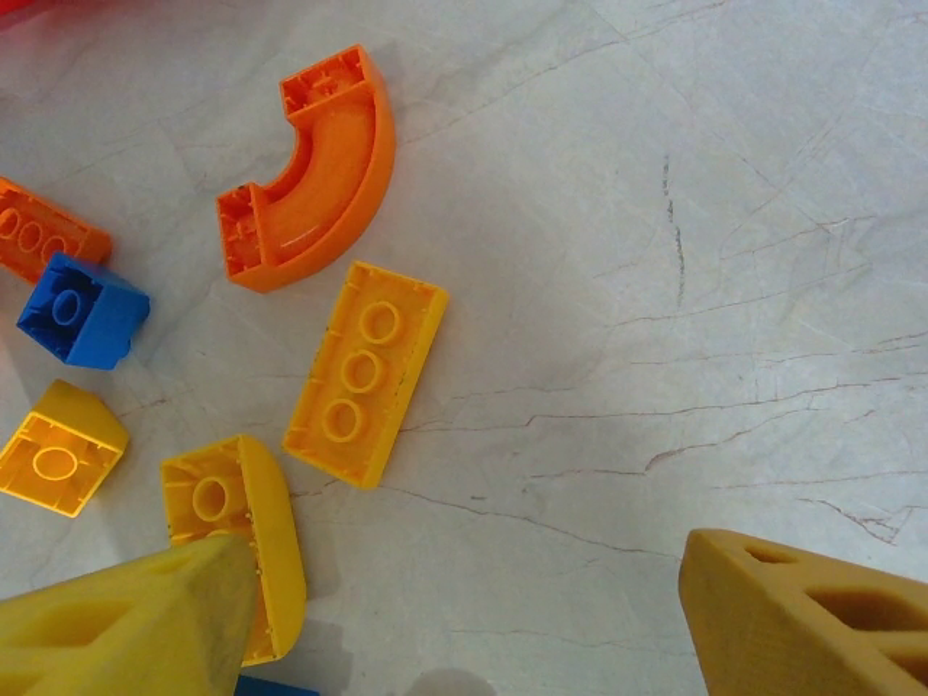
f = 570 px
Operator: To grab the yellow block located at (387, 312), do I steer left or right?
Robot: Left.
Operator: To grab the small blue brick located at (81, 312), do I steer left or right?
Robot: Left.
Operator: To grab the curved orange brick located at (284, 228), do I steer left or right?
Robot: Left.
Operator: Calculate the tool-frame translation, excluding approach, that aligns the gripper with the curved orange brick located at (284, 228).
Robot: 0.060 metres to the left and 0.025 metres up.
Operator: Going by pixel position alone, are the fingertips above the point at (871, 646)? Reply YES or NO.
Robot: YES.
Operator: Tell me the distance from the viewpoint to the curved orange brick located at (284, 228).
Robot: 0.190 metres.
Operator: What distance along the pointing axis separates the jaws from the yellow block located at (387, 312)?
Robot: 0.097 metres.
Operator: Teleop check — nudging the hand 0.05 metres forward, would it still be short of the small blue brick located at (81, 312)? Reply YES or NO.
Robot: YES.
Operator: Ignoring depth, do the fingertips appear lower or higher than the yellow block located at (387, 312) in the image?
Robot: Lower.
